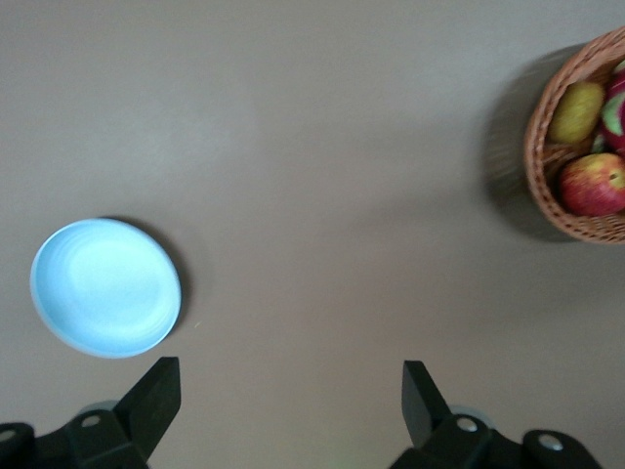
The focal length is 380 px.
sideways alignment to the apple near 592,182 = right 0.319 m
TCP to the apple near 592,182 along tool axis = 0.266 m
